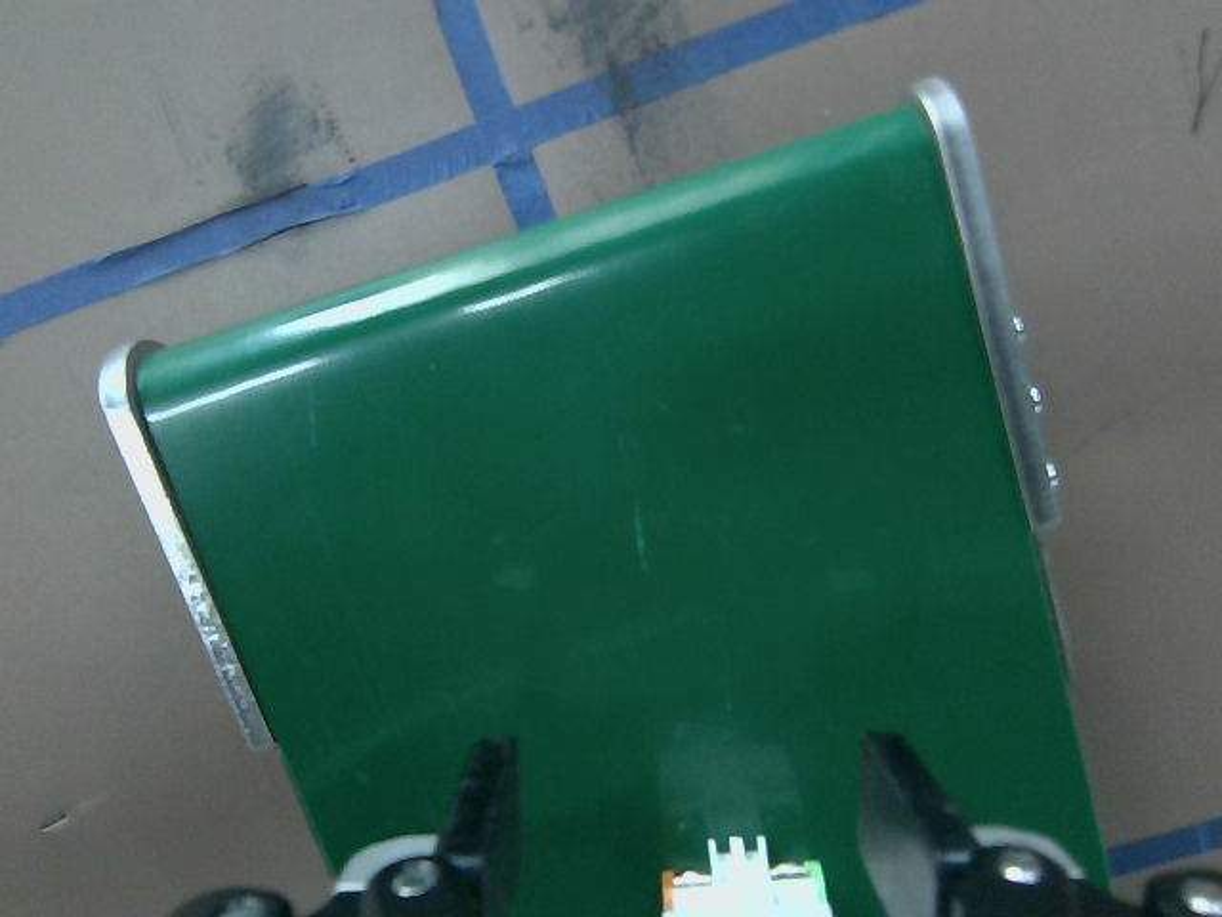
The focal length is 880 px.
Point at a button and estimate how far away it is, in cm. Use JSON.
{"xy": [739, 874], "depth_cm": 17.2}
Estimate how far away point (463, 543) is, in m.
0.17
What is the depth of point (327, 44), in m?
0.22
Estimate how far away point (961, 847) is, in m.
0.11
